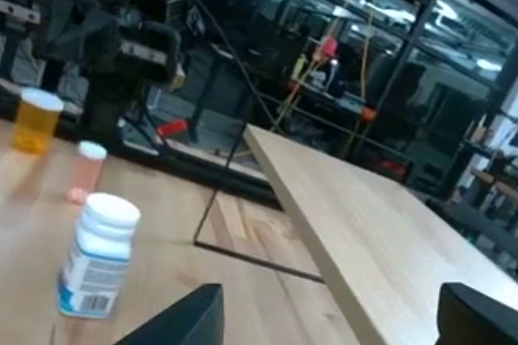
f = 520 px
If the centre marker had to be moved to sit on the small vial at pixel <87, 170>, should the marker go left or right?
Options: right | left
left
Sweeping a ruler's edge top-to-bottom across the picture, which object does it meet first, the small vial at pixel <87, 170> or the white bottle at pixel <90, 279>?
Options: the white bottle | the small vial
the small vial
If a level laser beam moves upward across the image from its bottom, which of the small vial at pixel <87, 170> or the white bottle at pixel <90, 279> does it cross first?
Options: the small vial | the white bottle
the white bottle
